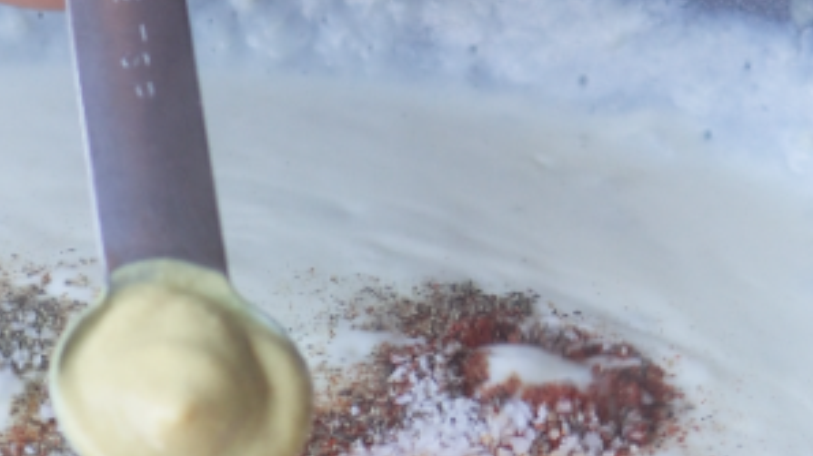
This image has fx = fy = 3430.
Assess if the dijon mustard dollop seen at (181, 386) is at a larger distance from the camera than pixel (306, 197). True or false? False.
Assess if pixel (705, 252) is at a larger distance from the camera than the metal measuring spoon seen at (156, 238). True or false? True.
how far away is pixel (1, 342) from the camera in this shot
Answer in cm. Approx. 47.9 cm.
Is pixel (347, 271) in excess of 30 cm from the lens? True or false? True.
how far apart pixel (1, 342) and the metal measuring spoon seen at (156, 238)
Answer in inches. Approx. 3.9 in.
